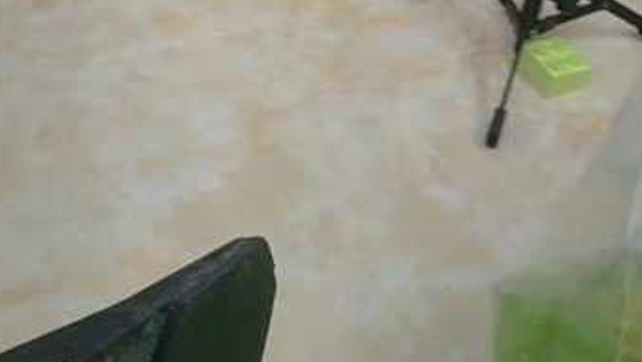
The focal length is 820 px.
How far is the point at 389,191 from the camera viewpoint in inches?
17.76

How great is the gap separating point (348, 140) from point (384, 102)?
0.138 ft

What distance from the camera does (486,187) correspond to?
0.458m

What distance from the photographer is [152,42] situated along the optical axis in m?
0.523

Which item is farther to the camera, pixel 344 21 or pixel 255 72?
pixel 344 21

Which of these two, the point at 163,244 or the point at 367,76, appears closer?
the point at 163,244

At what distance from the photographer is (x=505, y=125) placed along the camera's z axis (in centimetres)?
49.5

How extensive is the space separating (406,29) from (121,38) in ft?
0.587

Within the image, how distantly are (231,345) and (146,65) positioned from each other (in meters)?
0.396

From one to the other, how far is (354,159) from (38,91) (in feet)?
0.577

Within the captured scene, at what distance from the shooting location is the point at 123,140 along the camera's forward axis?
465 millimetres

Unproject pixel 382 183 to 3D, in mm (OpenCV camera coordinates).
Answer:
(35, 1, 455)

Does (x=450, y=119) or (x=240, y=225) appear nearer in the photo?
(x=240, y=225)

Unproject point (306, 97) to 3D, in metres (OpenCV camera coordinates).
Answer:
(-0.007, -0.050, 0.499)

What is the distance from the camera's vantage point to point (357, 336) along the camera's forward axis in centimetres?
38.8

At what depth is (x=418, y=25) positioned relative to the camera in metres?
0.560

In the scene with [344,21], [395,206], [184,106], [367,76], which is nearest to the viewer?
[395,206]

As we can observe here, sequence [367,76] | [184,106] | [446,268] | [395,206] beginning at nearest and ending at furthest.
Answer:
[446,268] < [395,206] < [184,106] < [367,76]

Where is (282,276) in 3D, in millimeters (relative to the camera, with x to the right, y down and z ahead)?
(-17, 46, 409)

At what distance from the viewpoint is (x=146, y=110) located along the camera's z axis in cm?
48.2

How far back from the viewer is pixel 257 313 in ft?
0.484

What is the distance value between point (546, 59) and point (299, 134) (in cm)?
16.8

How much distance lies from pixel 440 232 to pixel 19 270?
0.198m
